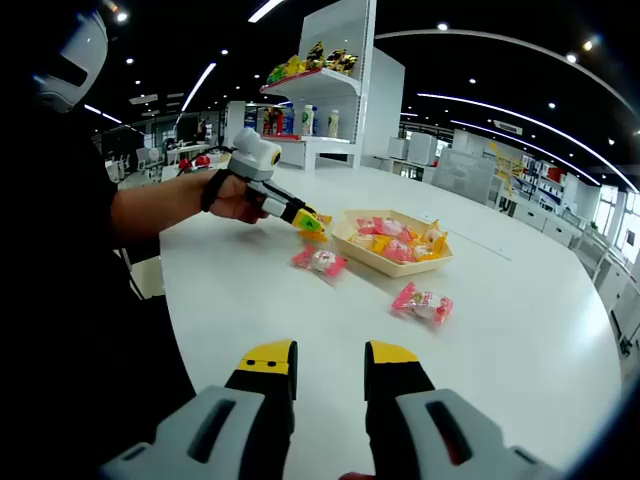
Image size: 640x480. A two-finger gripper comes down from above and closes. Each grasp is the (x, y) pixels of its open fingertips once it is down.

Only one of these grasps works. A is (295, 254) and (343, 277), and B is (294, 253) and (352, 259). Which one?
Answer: A

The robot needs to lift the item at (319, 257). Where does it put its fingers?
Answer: [[293, 253], [349, 274]]

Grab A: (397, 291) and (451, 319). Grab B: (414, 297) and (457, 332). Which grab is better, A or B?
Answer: A

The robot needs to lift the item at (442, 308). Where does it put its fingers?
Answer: [[395, 292], [448, 325]]

